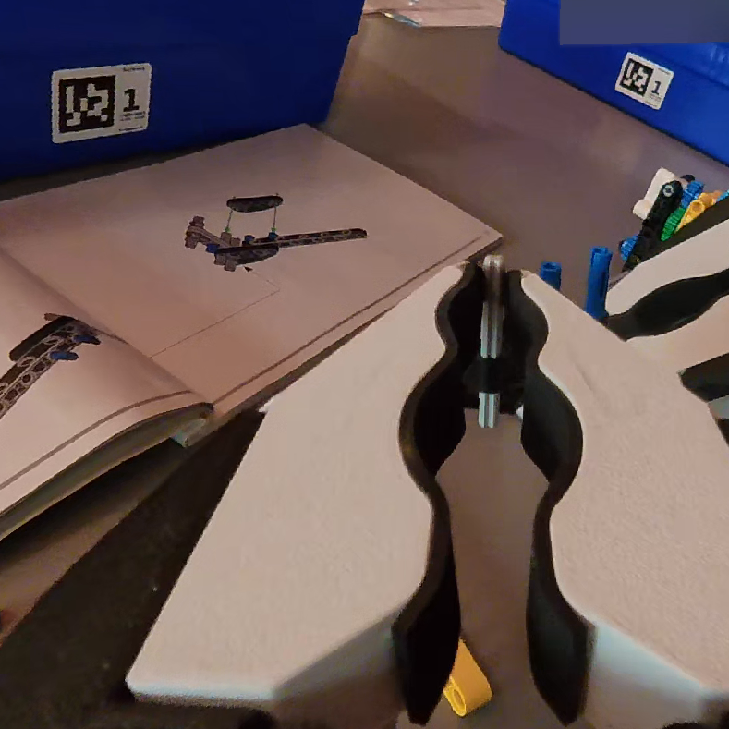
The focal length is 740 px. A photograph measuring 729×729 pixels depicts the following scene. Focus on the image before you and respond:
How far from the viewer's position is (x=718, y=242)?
237mm

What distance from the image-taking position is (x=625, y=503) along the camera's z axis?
7.9cm

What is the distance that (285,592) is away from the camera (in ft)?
0.249

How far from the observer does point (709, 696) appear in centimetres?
6.0

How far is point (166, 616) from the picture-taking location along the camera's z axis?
0.076m

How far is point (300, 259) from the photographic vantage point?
30.5 cm

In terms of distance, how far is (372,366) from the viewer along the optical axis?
10.6cm
